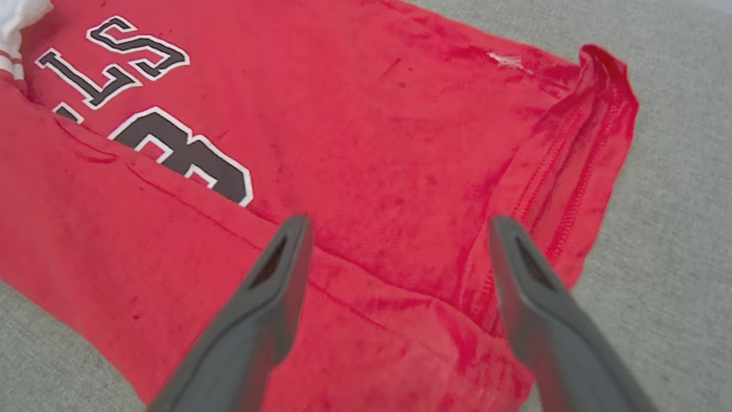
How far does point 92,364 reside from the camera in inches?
7.25

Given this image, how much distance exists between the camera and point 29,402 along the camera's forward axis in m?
0.18

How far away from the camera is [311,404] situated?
0.542 ft

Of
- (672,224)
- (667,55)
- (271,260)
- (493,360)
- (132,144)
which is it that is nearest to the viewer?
(271,260)

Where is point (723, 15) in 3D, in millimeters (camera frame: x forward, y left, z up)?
(282, -241, 129)

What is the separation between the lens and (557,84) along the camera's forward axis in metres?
0.23

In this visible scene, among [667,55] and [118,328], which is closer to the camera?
[118,328]

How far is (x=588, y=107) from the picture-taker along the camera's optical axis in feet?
0.70

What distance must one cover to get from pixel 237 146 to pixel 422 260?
0.11 metres

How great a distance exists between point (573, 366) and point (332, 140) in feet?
0.56

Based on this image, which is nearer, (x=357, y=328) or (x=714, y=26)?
(x=357, y=328)

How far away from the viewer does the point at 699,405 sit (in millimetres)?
164

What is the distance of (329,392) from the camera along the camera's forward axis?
16.7 centimetres

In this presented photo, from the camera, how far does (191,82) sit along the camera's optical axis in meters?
0.24

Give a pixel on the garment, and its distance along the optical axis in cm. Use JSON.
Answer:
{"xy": [322, 79], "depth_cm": 24.1}

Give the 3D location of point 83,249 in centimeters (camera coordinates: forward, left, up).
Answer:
(19.7, 12.1, -1.8)

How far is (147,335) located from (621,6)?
1.068 feet

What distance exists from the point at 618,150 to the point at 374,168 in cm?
11.8
